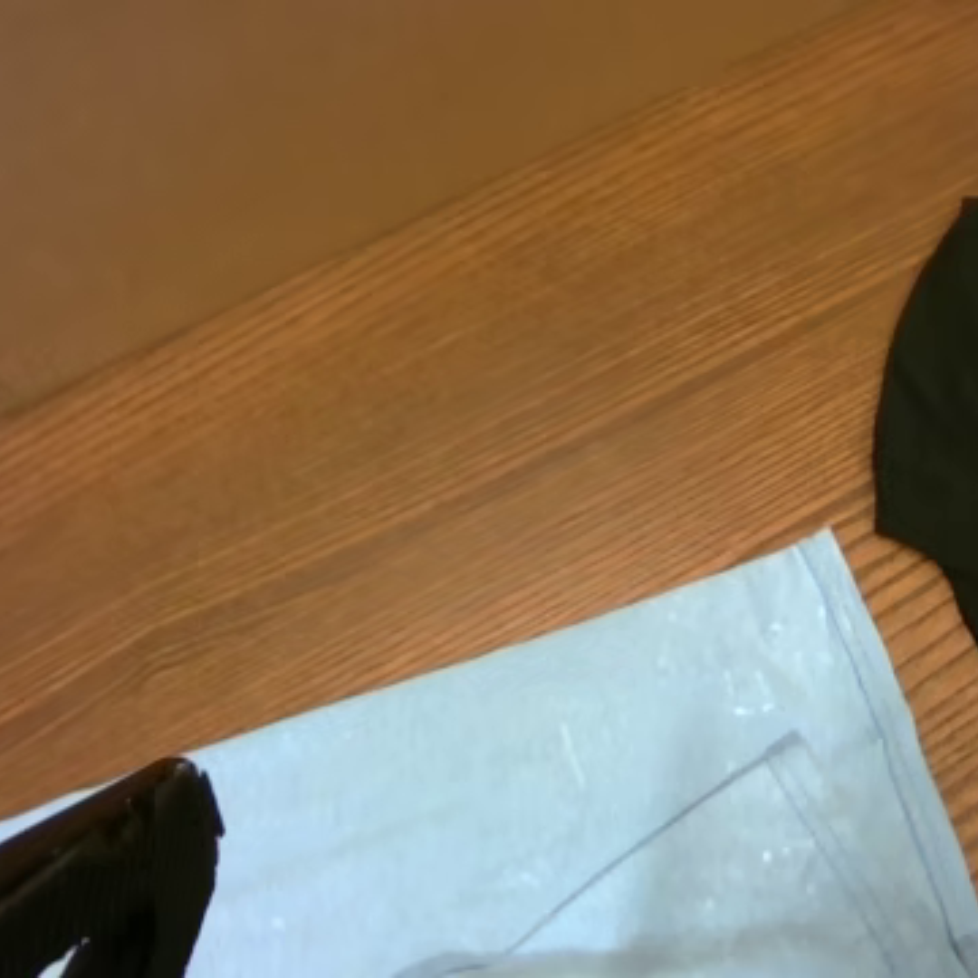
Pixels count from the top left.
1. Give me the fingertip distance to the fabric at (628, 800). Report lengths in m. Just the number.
0.256
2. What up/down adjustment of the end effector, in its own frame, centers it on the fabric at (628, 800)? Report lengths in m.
down by 0.177
